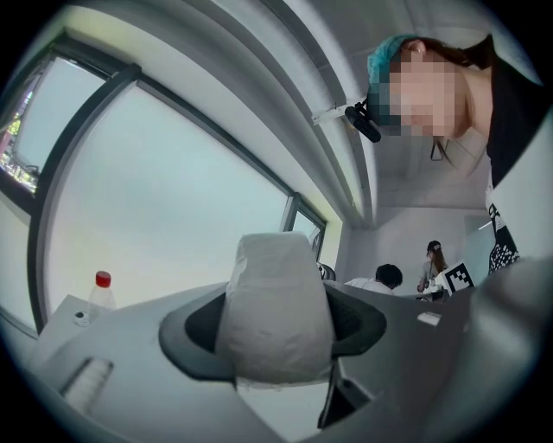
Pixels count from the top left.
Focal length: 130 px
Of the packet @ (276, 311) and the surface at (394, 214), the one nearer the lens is the packet @ (276, 311).
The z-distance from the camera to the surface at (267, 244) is 0.10 meters.
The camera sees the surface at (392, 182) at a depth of 2.34 meters.
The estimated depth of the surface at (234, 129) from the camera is 0.73 meters.
